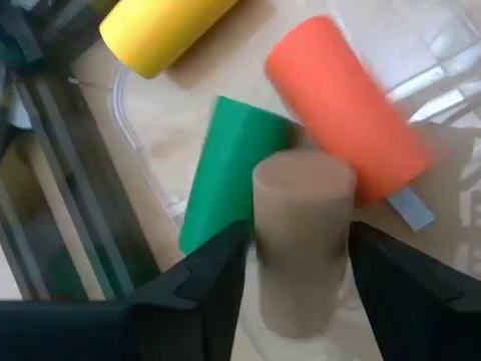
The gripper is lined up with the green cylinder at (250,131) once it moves 2 centimetres to the left and 3 centimetres up.
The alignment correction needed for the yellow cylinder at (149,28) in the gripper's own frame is 5 centimetres to the left and 7 centimetres up.
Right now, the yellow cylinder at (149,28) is 10 centimetres from the gripper tips.
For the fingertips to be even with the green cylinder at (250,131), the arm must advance 1 centimetre.
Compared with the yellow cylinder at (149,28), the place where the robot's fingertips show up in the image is lower.
